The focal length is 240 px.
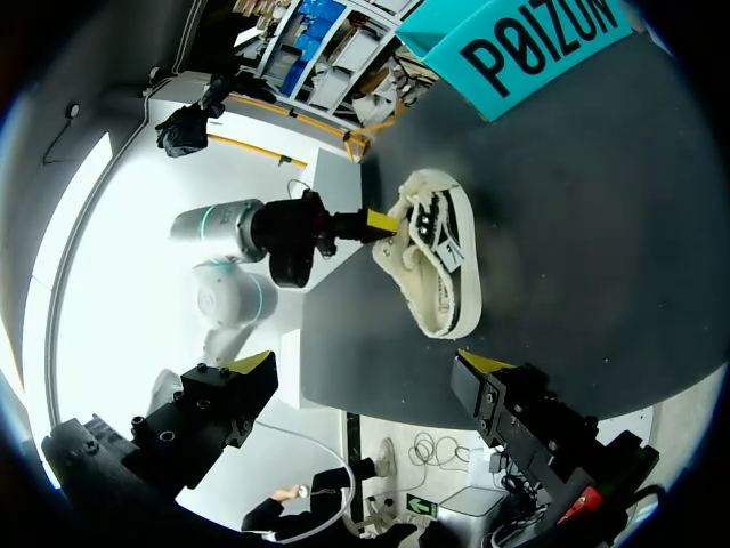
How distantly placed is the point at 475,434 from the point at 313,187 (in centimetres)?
117.9

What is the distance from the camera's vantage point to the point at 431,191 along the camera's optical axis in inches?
11.90

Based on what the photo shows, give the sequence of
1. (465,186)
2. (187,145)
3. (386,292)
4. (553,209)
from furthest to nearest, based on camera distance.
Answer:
(187,145)
(386,292)
(465,186)
(553,209)

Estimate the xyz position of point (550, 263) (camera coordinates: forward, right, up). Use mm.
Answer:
(204, 198, 9)

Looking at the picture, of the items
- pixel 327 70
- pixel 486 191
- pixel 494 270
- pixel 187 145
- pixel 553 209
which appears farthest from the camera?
pixel 327 70

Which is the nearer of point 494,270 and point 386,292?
point 494,270

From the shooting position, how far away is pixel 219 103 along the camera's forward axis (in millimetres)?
1363

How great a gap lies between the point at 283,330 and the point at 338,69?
2.28 m

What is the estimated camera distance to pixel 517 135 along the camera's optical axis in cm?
25.1

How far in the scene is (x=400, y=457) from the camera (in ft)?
3.88

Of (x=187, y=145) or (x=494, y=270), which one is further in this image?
(x=187, y=145)

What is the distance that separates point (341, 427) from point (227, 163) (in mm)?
2361

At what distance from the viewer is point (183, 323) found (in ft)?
3.92

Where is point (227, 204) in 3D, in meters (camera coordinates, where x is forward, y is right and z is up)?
(0.308, -0.208, 0.099)

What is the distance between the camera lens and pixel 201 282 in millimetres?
307

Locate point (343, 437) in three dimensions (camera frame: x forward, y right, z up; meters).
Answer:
(1.539, -0.176, -1.288)

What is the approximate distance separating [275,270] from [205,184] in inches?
73.47

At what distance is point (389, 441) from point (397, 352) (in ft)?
4.46

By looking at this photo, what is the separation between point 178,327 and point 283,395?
0.83 metres

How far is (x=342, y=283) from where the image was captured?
0.61m

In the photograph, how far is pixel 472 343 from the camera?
271 mm

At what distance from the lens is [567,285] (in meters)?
0.18

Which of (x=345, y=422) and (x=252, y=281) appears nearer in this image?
(x=252, y=281)
